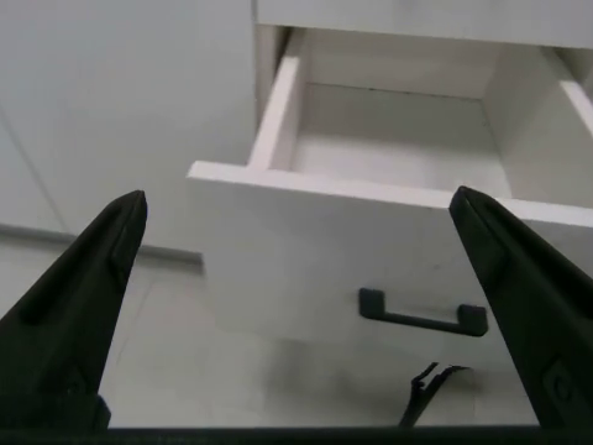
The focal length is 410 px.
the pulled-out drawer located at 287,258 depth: 328 mm
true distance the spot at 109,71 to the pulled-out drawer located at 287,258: 353 mm
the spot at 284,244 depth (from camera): 315 mm
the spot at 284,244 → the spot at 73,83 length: 393 mm
